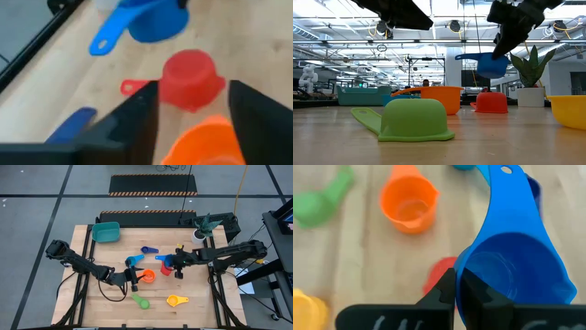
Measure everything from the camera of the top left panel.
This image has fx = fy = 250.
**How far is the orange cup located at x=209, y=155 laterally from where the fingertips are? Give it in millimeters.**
Something like 28 mm right.

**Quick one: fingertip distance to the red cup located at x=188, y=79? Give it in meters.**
Approximately 0.199 m.

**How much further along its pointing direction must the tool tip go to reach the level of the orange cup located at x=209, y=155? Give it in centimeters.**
Around 11.3 cm to go.

